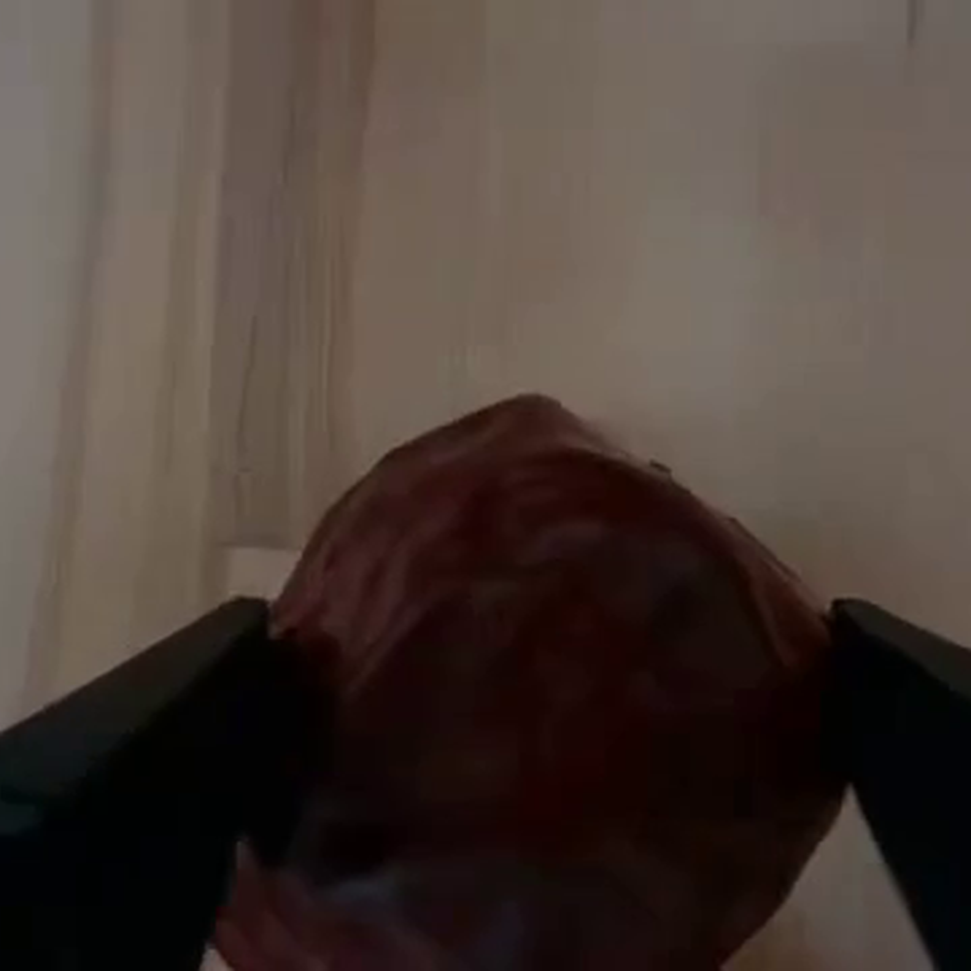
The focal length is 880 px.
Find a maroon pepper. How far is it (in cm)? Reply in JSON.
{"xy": [540, 686], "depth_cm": 9.0}
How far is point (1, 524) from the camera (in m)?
0.158
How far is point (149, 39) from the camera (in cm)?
15.2
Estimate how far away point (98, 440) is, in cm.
15.6
